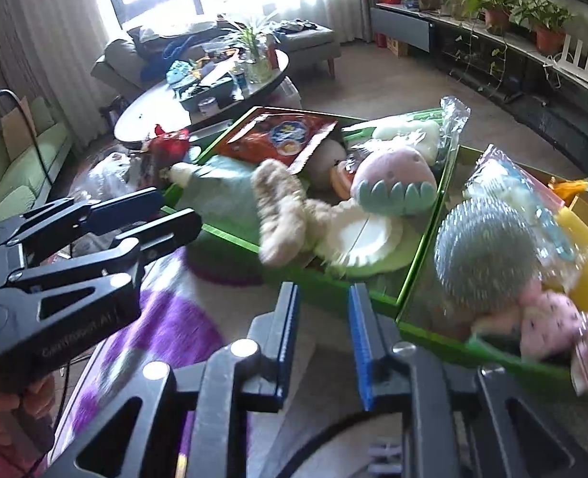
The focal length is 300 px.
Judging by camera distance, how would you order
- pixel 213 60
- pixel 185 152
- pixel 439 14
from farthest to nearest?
pixel 439 14 → pixel 213 60 → pixel 185 152

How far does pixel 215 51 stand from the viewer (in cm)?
97.2

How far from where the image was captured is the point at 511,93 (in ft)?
3.60

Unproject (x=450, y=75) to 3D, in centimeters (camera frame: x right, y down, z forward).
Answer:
(97.9, -103.4, 147.3)

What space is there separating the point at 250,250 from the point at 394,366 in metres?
0.18

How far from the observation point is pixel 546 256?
152mm

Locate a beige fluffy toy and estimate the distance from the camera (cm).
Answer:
[279,212], 22.4 cm

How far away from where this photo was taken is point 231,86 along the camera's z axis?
814 millimetres

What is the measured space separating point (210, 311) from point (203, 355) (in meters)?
0.05

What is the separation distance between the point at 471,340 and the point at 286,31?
187.0cm

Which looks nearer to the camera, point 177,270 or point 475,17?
point 177,270

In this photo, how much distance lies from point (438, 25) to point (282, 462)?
1.94 m

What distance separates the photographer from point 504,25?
2.813 ft

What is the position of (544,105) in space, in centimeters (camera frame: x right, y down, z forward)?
(119.3, -63.3, 92.6)

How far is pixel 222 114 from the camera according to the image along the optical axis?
80.3 cm

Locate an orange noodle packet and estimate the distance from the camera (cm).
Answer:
(282, 139), 30.9 cm

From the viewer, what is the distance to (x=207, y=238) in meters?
0.28

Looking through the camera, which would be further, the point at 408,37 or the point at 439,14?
the point at 408,37

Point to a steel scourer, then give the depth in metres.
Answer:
(487, 257), 0.158 metres

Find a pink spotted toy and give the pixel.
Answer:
(562, 324)

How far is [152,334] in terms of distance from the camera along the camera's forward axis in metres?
0.28
